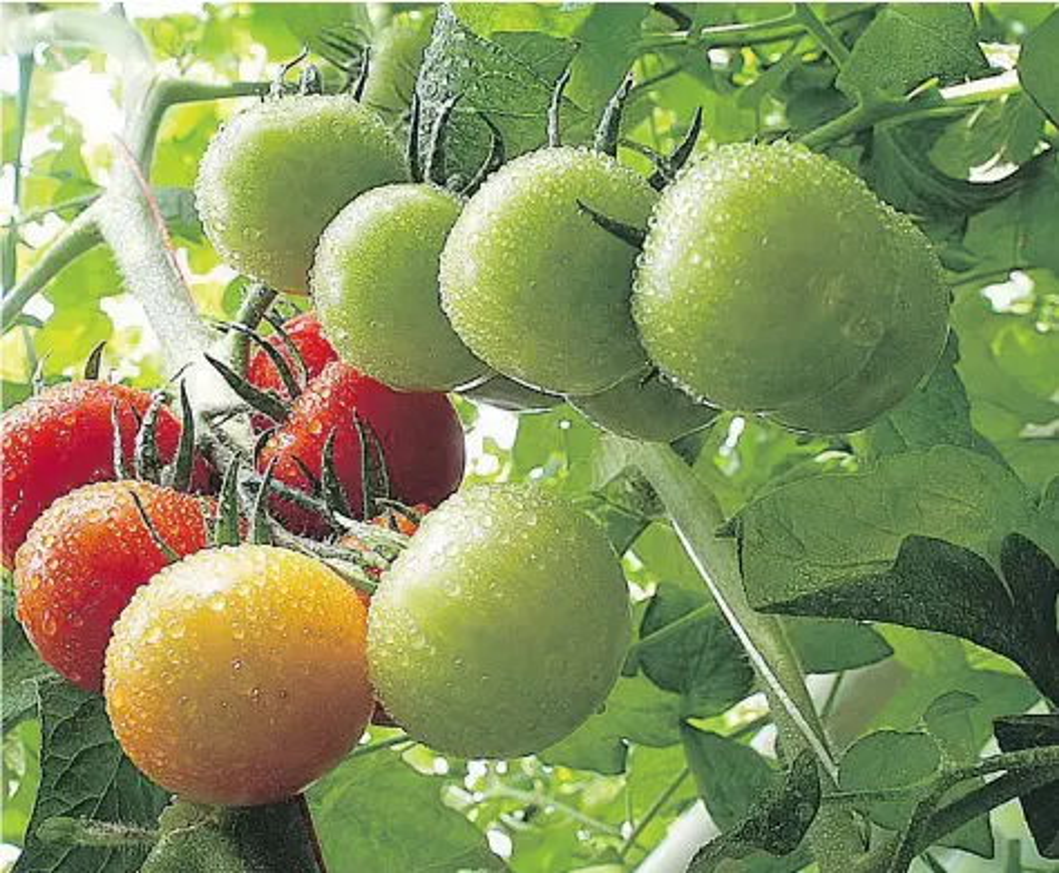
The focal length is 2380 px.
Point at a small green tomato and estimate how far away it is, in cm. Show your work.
Location: (499, 624)
Edge pixels: (427, 744), (573, 505)
Apparent size = sqrt((573 - 427)^2 + (744 - 505)^2) = 280 px
Actual size ≈ 6.1 cm
Depth = focal length * actual size / apparent size = 2380 * 6.1 / 280 = 51.9 cm
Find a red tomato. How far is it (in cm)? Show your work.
Location: (97, 568)
Edge pixels: (34, 646), (161, 487)
Apparent size = sqrt((161 - 34)^2 + (646 - 487)^2) = 203 px
Actual size ≈ 5.0 cm
Depth = focal length * actual size / apparent size = 2380 * 5.0 / 203 = 58.6 cm
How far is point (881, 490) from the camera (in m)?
0.588
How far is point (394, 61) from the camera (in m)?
0.826
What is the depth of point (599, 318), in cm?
50.0
